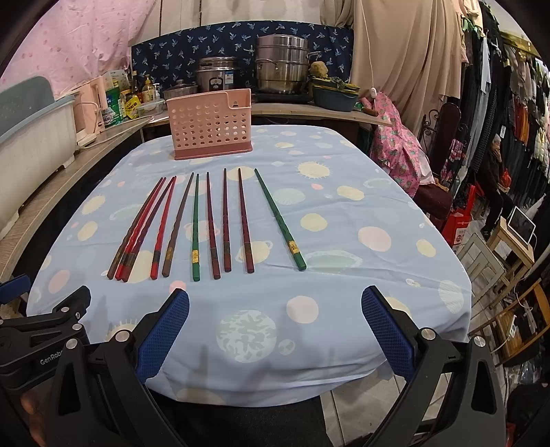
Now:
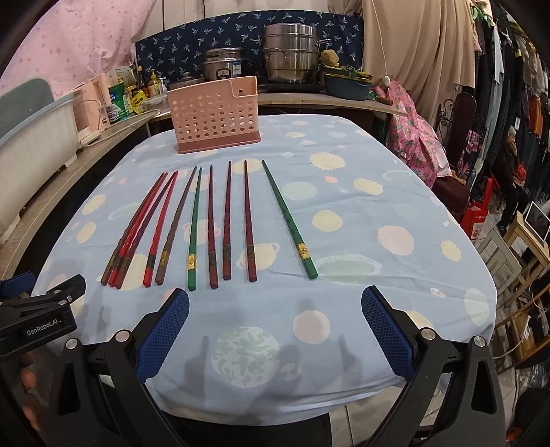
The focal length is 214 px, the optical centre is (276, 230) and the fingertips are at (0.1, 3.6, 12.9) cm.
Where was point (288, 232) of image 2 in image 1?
[280, 231]
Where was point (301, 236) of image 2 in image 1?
[291, 235]
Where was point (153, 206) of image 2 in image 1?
[155, 208]
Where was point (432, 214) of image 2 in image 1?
[409, 217]
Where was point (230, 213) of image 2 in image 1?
[228, 215]
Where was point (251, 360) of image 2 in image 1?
[251, 338]
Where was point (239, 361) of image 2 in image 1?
[241, 339]
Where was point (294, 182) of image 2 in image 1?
[284, 188]
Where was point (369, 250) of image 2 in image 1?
[351, 247]
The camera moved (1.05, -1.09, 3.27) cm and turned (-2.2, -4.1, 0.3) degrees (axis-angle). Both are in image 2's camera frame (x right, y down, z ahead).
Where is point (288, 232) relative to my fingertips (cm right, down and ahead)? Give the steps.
Same point in image 1: (280, 231)
Lens distortion: small
Corrected for the turn = (280, 231) rotated by (2.2, 4.1, -0.3) degrees = (295, 223)
Disparity in y = 223 - 232 = -9 px, too small to triangulate
Depth by eye: about 23.5 cm
Right of the camera = (x - centre x) * depth / focal length = (288 - 276) * 23.5 / 214 = 1.3 cm
Down from the camera = (y - centre y) * depth / focal length = (232 - 230) * 23.5 / 214 = 0.2 cm
From the fingertips = (right, down, depth) - fingertips = (1.3, 0.2, 23.5) - (0.1, 3.6, 12.9) = (1.2, -3.4, 10.6) cm
If I closed now, would that point be between the fingertips? no
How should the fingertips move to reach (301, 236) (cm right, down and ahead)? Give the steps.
Same point in image 1: (291, 235)
Lens distortion: small
Corrected for the turn = (291, 235) rotated by (2.2, 4.1, -0.3) degrees = (306, 227)
Disparity in y = 227 - 236 = -9 px, too small to triangulate
Depth by eye: about 22.3 cm
Right of the camera = (x - centre x) * depth / focal length = (301 - 276) * 22.3 / 214 = 2.6 cm
Down from the camera = (y - centre y) * depth / focal length = (236 - 230) * 22.3 / 214 = 0.6 cm
From the fingertips = (right, down, depth) - fingertips = (2.6, 0.6, 22.3) - (0.1, 3.6, 12.9) = (2.5, -3.0, 9.4) cm
If I closed now, would that point be between the fingertips? no
